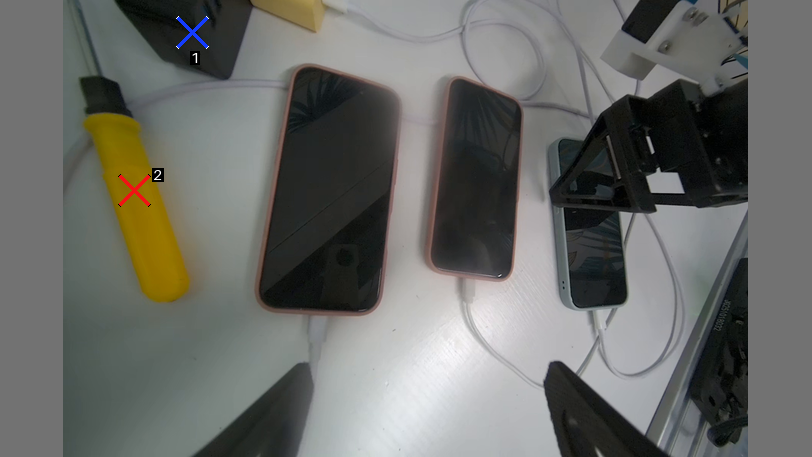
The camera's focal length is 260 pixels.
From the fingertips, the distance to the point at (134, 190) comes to 165 mm.
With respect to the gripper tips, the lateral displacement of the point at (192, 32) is 117 mm to the left.
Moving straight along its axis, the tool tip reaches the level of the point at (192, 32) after 92 mm.
